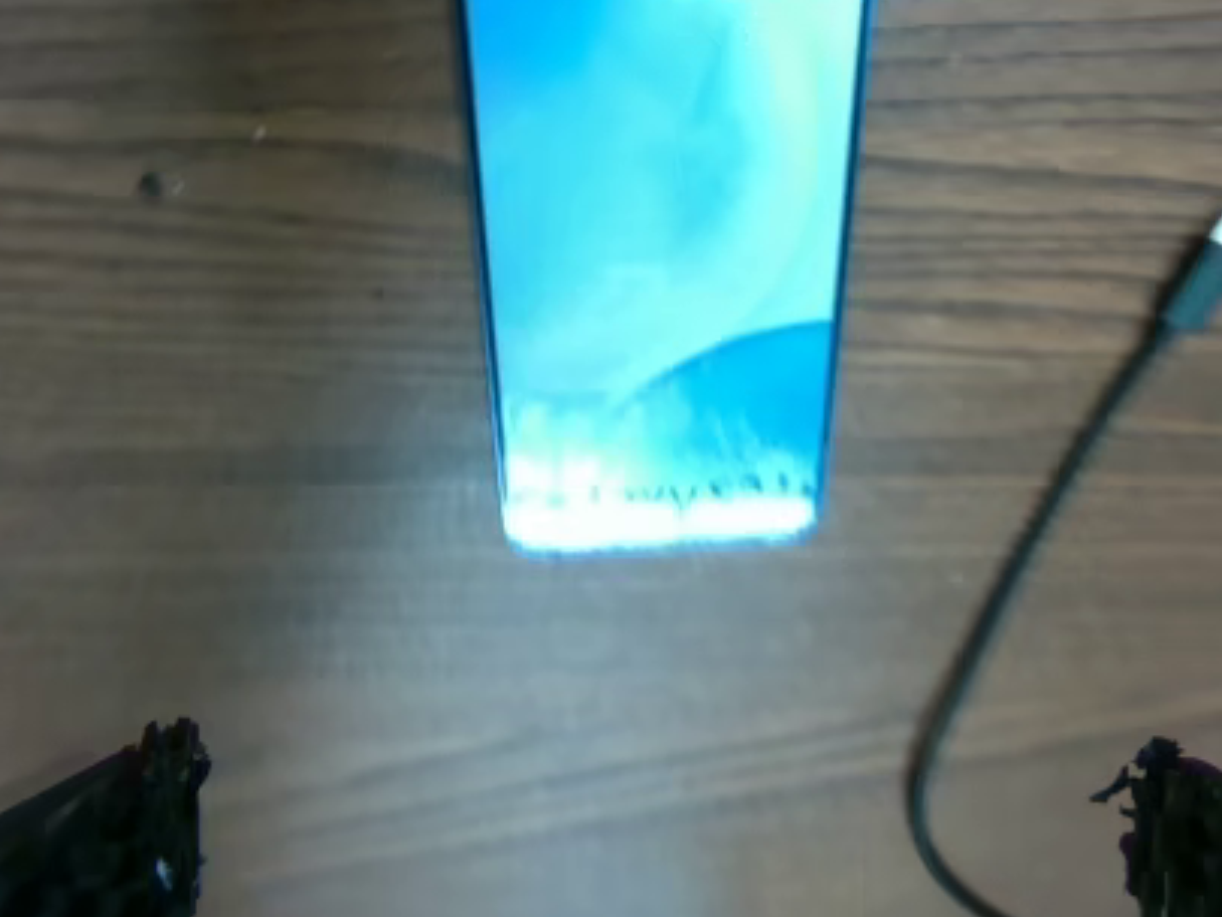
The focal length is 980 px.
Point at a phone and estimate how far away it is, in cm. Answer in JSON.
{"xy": [662, 22], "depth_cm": 17.6}
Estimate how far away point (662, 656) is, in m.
0.262
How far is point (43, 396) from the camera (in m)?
0.205
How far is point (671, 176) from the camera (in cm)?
18.9
